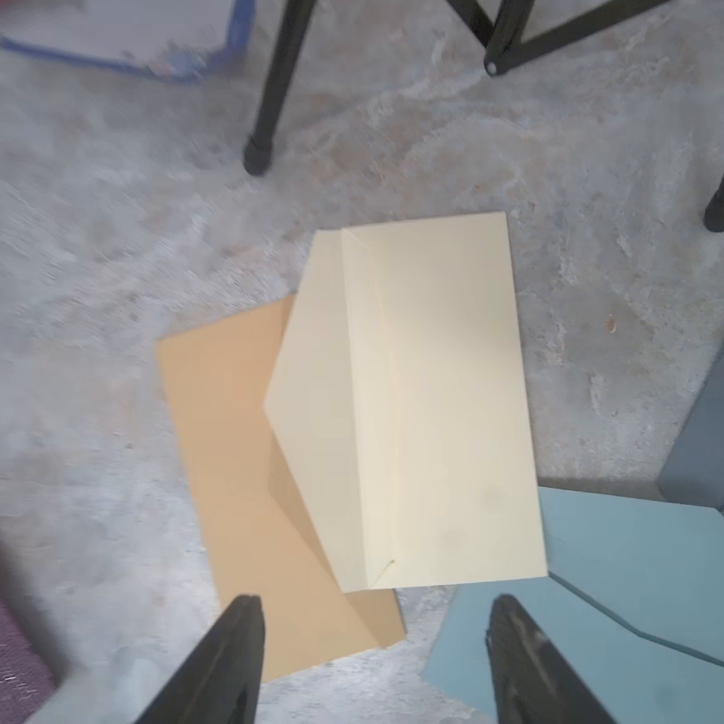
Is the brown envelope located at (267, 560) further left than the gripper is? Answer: Yep
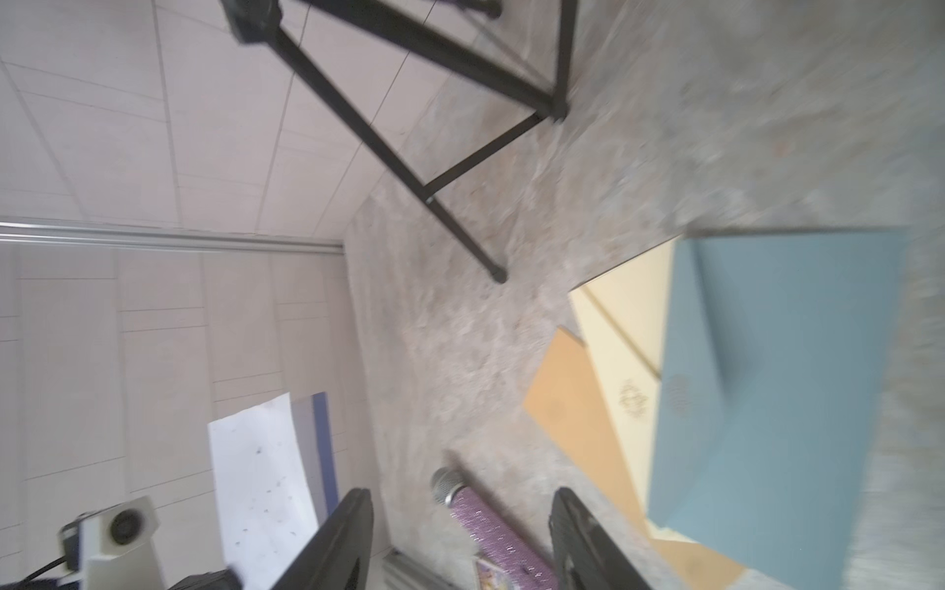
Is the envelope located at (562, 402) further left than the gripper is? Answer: Nope
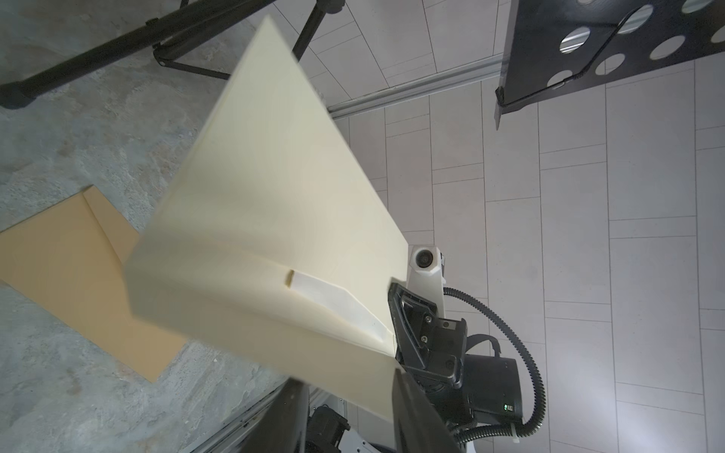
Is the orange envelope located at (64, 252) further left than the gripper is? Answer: Yep
